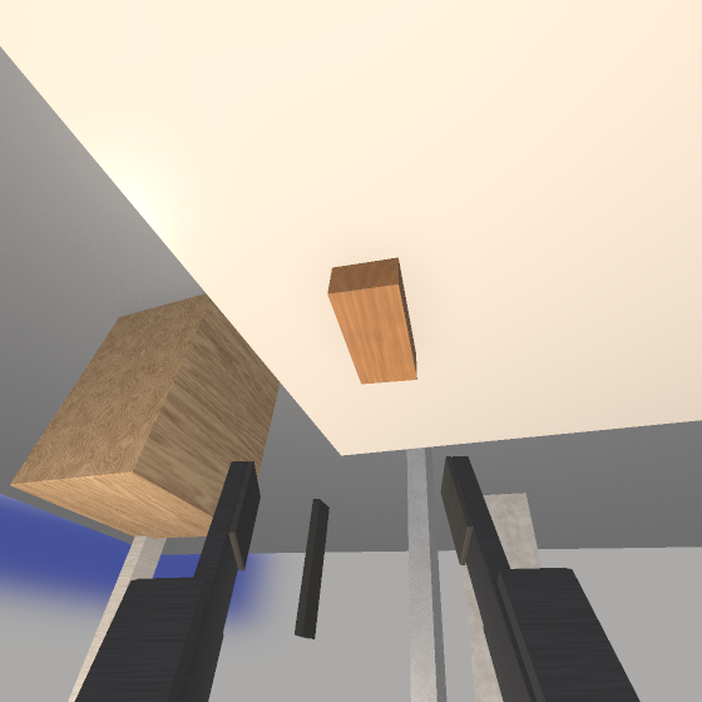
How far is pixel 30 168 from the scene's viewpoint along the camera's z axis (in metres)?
1.216

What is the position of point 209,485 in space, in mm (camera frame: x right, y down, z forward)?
(-475, 454, 1326)

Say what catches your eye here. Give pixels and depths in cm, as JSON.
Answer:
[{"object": "block", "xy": [375, 320], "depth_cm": 26.0}]

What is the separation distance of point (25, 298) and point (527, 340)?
2.043 m

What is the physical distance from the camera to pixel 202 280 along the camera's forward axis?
28.1cm

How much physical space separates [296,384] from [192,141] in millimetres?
218

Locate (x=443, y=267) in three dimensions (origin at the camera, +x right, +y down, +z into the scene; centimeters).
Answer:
(6.0, -5.4, 25.6)

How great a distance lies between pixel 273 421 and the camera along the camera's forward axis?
2.293 meters

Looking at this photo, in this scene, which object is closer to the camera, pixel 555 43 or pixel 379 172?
pixel 555 43

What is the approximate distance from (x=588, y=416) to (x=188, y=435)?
3.913 ft

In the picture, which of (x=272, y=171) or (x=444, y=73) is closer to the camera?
(x=444, y=73)

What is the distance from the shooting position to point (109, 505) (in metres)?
1.295

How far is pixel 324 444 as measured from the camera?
96.83 inches

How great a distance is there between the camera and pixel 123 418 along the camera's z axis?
4.032 feet

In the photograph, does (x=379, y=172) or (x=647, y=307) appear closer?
(x=379, y=172)

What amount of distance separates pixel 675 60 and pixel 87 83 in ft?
0.873

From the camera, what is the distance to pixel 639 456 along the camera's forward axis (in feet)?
7.458

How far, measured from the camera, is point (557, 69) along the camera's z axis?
17.2 cm
